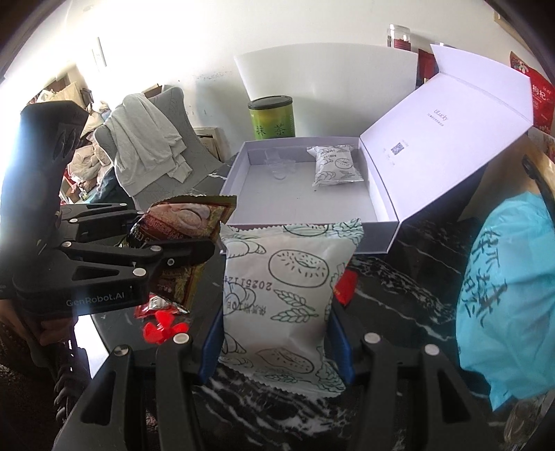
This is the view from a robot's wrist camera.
Q: Tell me how far into the scene pixel (211, 284) sits, measured from the camera.
A: Approximately 10.2 inches.
Q: Distance from the white pastry packet at (284, 305) to the spot at (146, 139)?
A: Approximately 36.7 inches.
Q: what depth is the white pastry packet at (284, 305) at
A: Approximately 3.4 inches.
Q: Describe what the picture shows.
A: Black gripper jaws are at a white patterned packet on a dark marbled surface, with an open white box holding a small packet behind it, a green can, a blue bag and other packets around, and a chair with a grey cloth in the background.
Q: Distance from pixel (193, 226) to pixel (280, 56)?
A: Approximately 14.4 inches.
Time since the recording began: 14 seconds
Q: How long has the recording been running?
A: 14 seconds
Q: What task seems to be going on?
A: Packing snack packets into a box
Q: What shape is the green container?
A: The green container is a cylinder.
